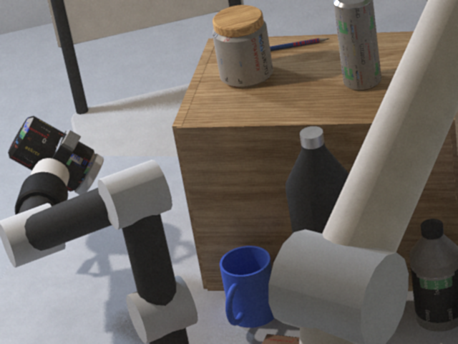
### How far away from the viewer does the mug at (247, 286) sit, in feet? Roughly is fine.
I'd say 7 ft.

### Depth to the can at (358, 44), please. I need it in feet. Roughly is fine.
That's 7 ft.

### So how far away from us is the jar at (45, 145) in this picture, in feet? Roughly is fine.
I'd estimate 8 ft.

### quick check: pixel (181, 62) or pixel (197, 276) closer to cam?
Pixel (197, 276) is nearer the lens.

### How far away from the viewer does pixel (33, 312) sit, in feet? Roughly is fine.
8 ft.

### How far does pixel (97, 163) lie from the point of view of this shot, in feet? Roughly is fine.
8 ft from the camera.

